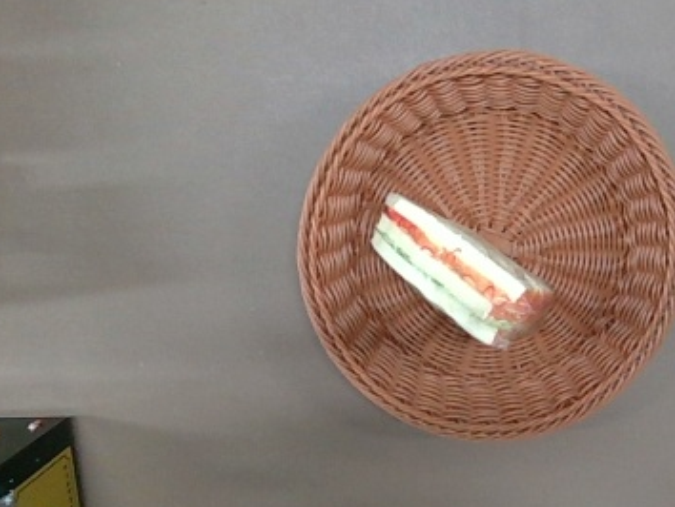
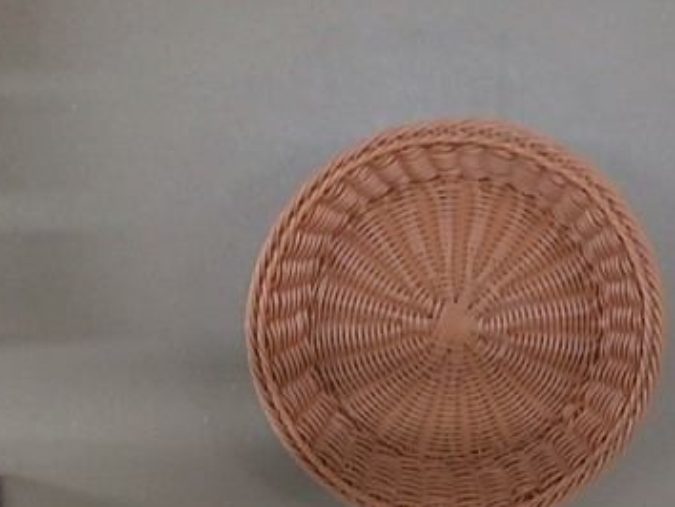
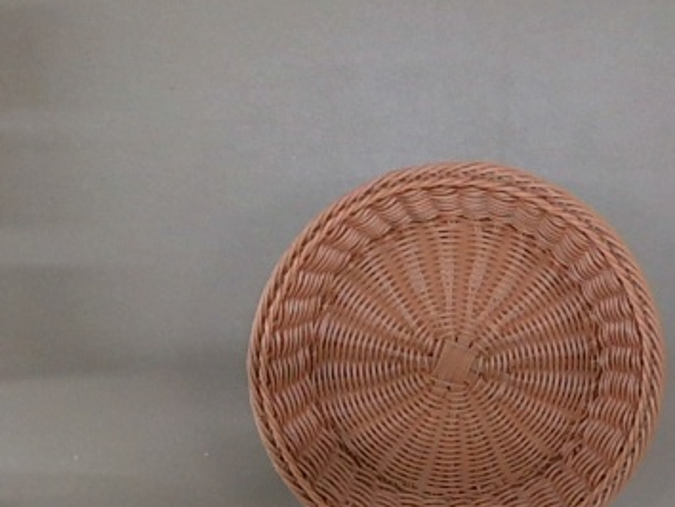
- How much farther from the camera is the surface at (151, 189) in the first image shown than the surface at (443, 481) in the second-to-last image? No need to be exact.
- 91 millimeters
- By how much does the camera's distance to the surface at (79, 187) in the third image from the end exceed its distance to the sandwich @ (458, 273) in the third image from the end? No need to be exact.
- 135 millimeters
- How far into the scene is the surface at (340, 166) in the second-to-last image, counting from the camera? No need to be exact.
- 514 millimeters
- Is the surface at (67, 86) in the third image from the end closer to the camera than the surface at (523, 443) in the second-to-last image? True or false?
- false
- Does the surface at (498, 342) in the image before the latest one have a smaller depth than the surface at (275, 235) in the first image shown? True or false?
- true
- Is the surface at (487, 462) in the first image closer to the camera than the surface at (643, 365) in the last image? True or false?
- false
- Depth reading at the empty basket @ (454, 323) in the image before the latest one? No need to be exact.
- 548 millimeters
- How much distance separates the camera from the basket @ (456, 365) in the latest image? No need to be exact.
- 550 millimeters
